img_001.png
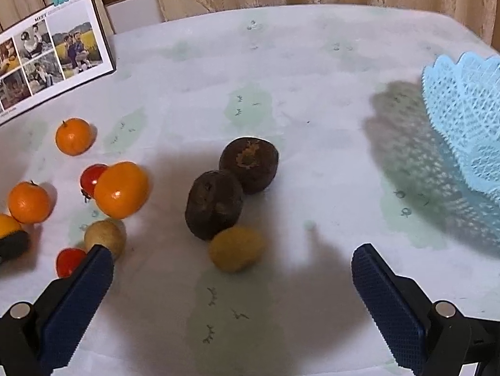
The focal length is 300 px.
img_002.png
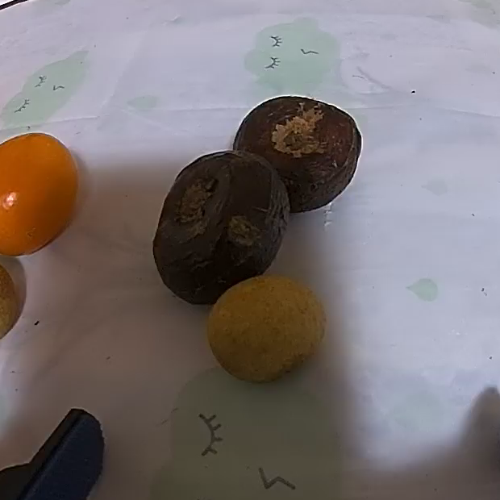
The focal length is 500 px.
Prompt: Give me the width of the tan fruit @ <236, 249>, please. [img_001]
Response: 0.031 m

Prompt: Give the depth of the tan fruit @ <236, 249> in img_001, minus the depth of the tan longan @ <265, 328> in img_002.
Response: 0.040 m

